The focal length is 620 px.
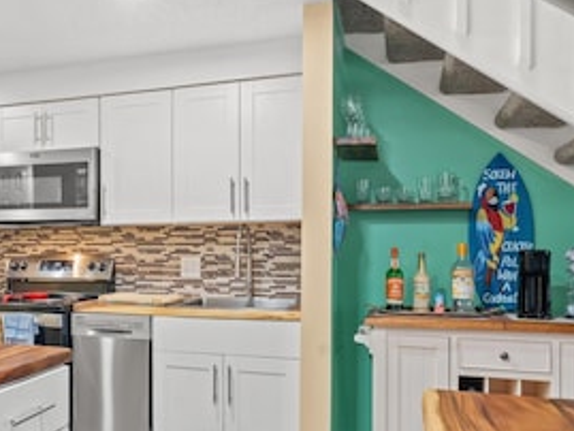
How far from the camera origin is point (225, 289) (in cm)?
359

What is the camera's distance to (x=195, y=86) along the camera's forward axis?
3.36 m

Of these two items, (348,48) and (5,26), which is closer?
(5,26)

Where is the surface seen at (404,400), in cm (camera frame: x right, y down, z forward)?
(48, 81, 285)

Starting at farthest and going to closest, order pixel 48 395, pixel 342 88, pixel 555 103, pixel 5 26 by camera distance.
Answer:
pixel 342 88 → pixel 5 26 → pixel 555 103 → pixel 48 395

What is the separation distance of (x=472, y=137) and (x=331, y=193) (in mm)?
1006

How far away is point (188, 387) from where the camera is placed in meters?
3.05

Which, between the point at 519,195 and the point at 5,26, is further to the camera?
the point at 519,195

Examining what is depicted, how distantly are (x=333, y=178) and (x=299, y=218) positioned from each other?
0.32 m

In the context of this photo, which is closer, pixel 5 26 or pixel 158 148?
pixel 5 26

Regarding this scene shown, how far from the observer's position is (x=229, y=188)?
10.8 feet

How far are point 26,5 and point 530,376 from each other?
2659mm

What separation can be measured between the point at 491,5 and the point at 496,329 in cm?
129

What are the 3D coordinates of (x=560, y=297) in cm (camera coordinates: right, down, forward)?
(129, 41, 339)

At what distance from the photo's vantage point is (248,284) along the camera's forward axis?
11.7 feet

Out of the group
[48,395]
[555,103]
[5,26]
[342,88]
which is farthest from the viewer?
[342,88]

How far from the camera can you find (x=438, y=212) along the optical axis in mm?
3492

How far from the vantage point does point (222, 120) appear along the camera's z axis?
10.9ft

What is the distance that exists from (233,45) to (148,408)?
1964 millimetres

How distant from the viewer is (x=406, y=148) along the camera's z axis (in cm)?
352

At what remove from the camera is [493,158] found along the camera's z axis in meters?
3.45

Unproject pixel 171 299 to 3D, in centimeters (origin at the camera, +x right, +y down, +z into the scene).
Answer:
(-65, 47, 333)

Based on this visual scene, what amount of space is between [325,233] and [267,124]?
753 millimetres
